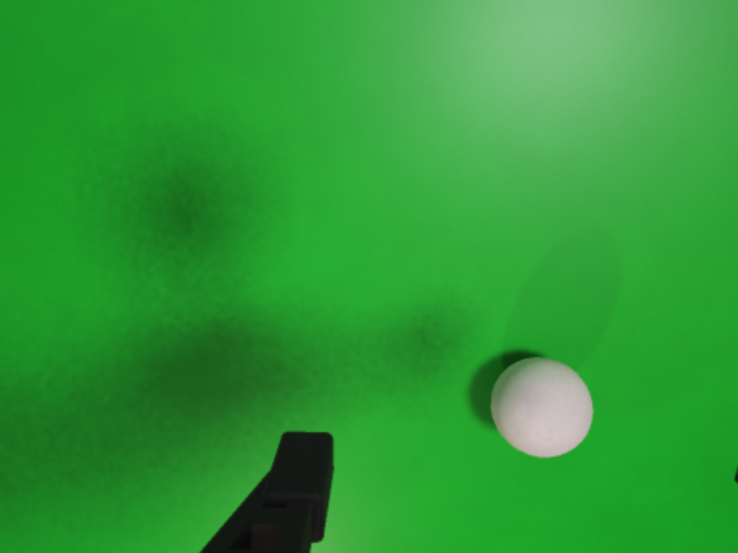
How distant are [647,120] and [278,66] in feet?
0.47

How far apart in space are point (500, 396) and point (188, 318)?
136 millimetres

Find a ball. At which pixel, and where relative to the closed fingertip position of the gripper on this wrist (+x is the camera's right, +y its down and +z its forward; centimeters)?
[541,406], offset (3.5, 1.6, 10.6)

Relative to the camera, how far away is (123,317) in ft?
0.78

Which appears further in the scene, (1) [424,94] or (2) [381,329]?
(2) [381,329]

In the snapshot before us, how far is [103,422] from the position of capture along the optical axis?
0.25m

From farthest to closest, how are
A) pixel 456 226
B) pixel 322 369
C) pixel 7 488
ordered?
pixel 7 488 → pixel 322 369 → pixel 456 226

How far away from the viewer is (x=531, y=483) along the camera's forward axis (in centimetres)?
25.8

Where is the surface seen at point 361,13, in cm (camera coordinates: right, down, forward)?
(-0.3, -9.7, 20.0)

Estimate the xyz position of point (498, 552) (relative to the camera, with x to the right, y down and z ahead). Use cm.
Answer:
(6.4, 13.7, 27.0)

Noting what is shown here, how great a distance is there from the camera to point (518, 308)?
0.23 meters

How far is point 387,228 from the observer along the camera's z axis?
8.80 inches

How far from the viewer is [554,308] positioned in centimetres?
23.2

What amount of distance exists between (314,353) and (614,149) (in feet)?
0.49

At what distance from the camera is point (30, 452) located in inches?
10.21

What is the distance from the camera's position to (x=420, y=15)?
0.20 meters

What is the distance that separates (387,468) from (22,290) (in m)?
0.18

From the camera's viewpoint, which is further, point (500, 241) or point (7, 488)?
point (7, 488)
